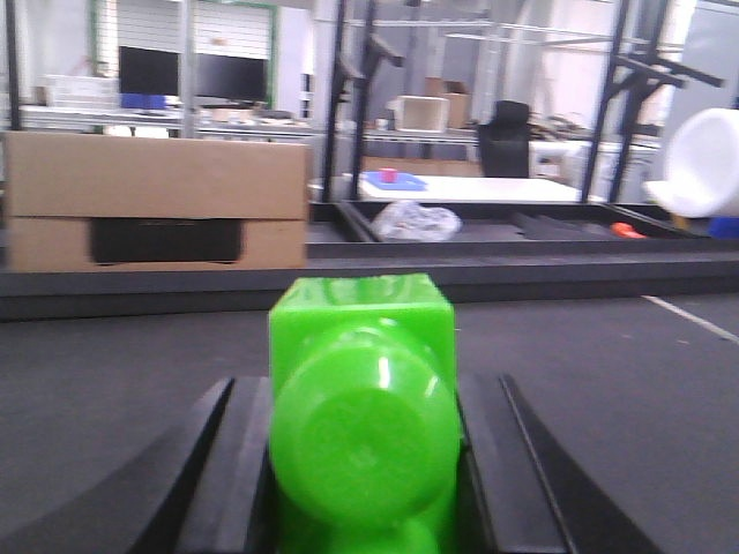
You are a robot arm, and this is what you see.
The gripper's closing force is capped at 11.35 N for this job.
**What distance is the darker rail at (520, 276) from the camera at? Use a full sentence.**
The photo places the darker rail at (520, 276) at a depth of 107.7 centimeters.

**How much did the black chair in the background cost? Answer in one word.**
Unknown

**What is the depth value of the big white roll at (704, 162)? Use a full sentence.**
The camera sees the big white roll at (704, 162) at a depth of 173.6 centimeters.

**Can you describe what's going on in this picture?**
A bright green gripper part pokes up from the bottom of the view over a wide dark surface. Behind it are a brown cardboard box, a crumpled clear plastic item and a round white object off to the right. Further back there are cluttered work benches, dark upright posts and bright windows.

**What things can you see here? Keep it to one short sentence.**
A green gripper part, a cardboard box, crumpled clear plastic, a round white object, a dark chair, a monitor and some benches.

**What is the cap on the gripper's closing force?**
11.35 N

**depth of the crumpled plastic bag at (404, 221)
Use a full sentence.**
The range from the camera to the crumpled plastic bag at (404, 221) is 179.0 centimeters.

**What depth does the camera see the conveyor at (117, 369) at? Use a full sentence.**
The camera's distance to the conveyor at (117, 369) comes out to 76.6 centimeters.

